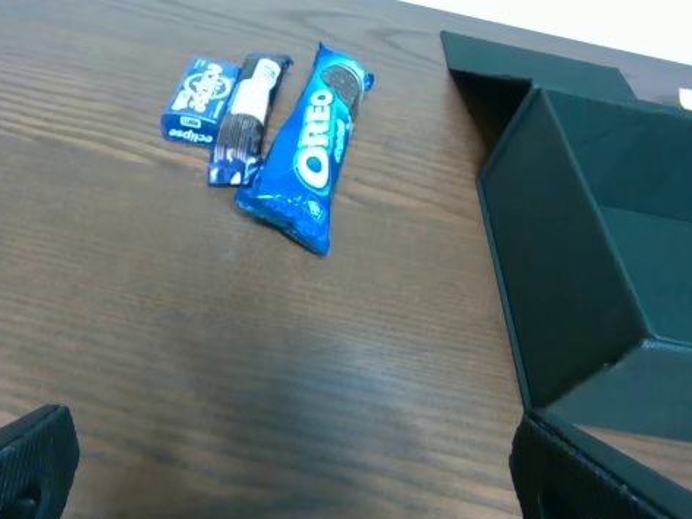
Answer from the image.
For the next grasp on the blue Eclipse gum pack at (x=191, y=119), shift left or shift right? Answer: left
Ignoring left-right and up-down, how far ahead of the fingers along the tool axis is the blue Eclipse gum pack at (x=191, y=119)? Answer: ~0.247 m
wrist view, fingers at the blue Eclipse gum pack at (x=191, y=119), up or down? Answer: up
